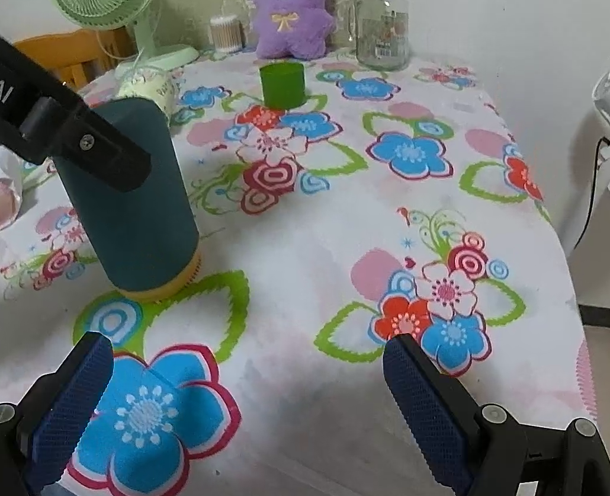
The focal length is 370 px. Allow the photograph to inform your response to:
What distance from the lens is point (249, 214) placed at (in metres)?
0.263

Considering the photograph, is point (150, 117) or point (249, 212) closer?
point (150, 117)

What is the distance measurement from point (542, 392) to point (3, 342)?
1.077 ft

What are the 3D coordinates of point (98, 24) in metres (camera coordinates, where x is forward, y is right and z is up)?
(0.475, -0.347, 0.397)

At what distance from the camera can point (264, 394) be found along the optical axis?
0.166 metres

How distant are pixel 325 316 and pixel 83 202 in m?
0.140

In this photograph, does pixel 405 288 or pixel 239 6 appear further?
pixel 239 6

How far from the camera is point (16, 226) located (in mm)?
265

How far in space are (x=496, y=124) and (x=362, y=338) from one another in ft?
1.104

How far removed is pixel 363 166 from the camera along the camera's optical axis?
11.99 inches

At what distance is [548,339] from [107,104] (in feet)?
0.928

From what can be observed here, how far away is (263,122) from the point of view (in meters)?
0.379

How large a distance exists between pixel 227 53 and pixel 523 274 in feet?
2.113

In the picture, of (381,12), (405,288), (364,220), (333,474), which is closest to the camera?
(333,474)

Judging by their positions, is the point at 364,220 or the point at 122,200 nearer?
the point at 122,200

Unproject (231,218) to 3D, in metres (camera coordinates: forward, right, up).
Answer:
(0.260, -0.053, 0.021)

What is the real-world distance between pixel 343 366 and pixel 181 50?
67.0 centimetres

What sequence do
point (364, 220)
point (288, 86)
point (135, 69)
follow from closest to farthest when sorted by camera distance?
point (364, 220) < point (288, 86) < point (135, 69)

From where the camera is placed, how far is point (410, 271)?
220 mm

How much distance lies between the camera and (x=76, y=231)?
256 millimetres

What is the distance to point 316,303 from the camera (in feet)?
0.673

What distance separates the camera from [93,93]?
1.727 feet

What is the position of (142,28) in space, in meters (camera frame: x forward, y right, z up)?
(0.554, -0.296, 0.422)
